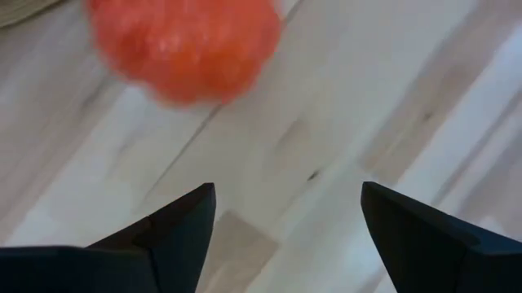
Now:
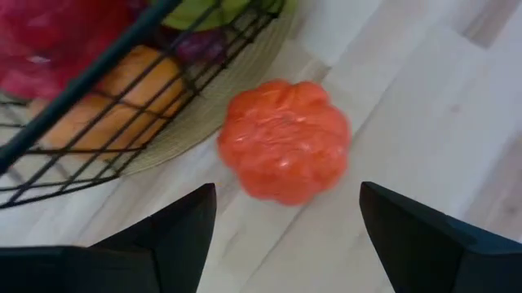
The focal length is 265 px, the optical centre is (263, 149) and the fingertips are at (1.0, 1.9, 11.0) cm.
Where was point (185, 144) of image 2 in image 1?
[25, 7]
